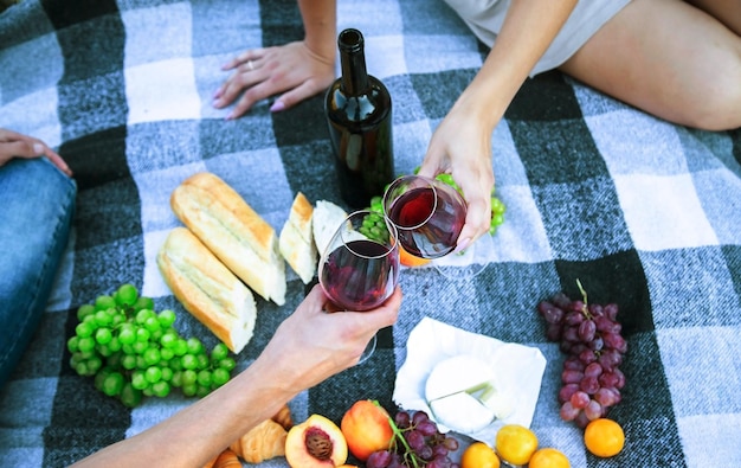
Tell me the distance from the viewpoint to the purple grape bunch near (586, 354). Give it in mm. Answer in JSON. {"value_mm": 1341}
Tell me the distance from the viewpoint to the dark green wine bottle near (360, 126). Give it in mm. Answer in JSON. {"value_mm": 1320}
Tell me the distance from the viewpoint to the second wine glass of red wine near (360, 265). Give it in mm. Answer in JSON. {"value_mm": 1136}
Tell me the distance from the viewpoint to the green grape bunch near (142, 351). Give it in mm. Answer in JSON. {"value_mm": 1333}
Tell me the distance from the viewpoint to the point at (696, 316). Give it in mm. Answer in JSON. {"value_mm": 1393}
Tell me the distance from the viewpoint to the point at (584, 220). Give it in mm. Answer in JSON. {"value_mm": 1499}
